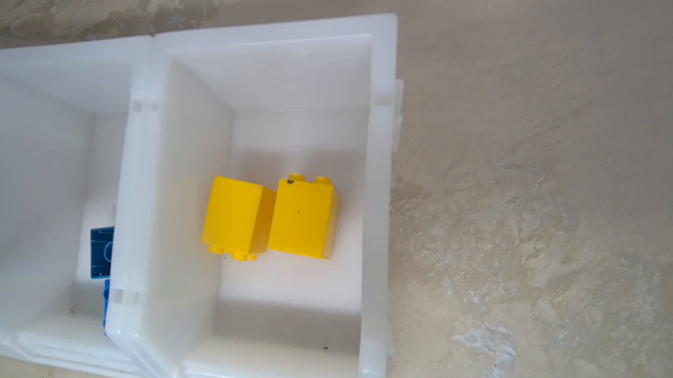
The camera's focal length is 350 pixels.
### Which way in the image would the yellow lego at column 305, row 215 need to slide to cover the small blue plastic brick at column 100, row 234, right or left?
left

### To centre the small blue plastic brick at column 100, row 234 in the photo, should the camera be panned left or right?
left

